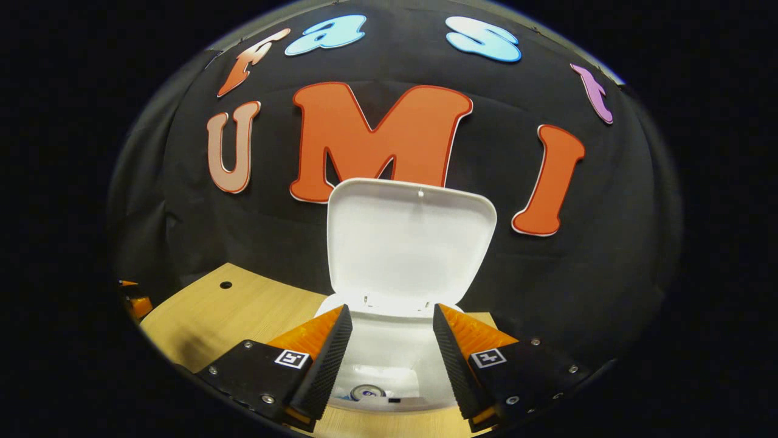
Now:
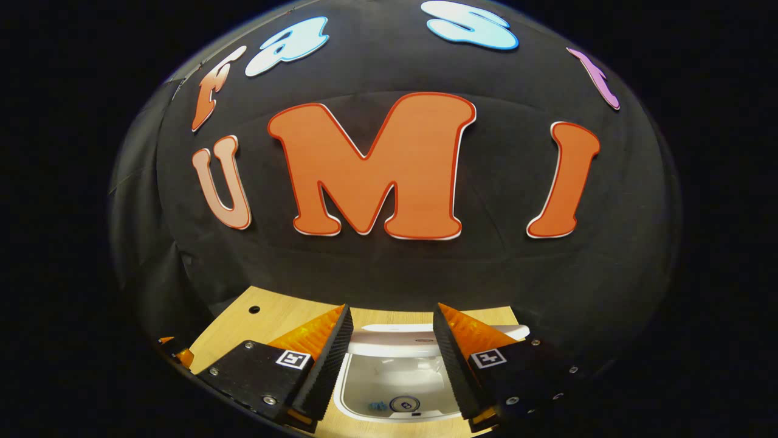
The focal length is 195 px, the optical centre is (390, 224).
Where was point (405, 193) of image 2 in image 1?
[402, 168]
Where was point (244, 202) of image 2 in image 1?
[246, 164]
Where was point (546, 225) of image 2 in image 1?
[530, 221]
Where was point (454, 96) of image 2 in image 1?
[456, 92]
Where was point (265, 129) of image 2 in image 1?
[291, 98]
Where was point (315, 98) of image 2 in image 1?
[340, 80]
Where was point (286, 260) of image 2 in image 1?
[271, 231]
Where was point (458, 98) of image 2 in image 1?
[459, 94]
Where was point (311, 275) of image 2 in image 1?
[292, 250]
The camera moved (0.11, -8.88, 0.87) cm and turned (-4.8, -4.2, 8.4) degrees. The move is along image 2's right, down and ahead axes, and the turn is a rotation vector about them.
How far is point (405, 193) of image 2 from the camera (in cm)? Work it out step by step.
Match in image 1: (402, 168)
Lens distortion: too large to triangulate
Depth ≈ 32.2 cm
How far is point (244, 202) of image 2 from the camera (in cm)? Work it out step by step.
Match in image 1: (246, 164)
Lens distortion: too large to triangulate
Depth ≈ 38.4 cm
